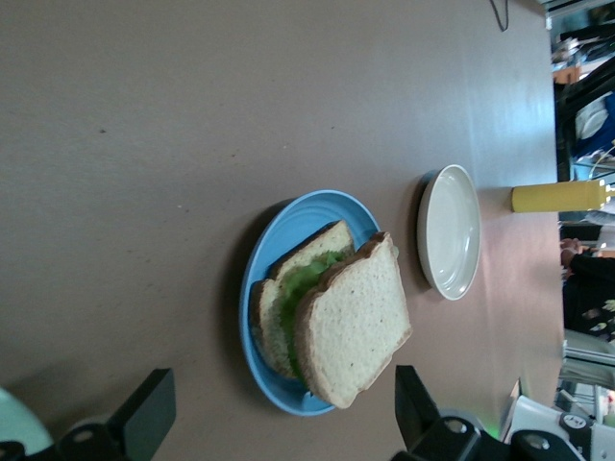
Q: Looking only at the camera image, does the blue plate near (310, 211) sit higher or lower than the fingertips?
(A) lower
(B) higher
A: B
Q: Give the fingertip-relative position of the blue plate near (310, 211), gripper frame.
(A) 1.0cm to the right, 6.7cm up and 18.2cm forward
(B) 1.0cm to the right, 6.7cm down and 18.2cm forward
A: A
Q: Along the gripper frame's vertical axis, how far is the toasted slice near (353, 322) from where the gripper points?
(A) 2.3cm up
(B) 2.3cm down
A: B
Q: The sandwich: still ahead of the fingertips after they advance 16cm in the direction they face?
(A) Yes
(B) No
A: B
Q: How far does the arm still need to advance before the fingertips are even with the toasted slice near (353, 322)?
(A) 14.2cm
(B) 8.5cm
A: A
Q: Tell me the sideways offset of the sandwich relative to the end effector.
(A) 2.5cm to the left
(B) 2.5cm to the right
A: B
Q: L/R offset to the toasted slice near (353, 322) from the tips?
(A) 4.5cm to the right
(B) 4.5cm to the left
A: A
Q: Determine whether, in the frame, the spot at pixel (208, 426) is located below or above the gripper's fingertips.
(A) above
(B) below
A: B
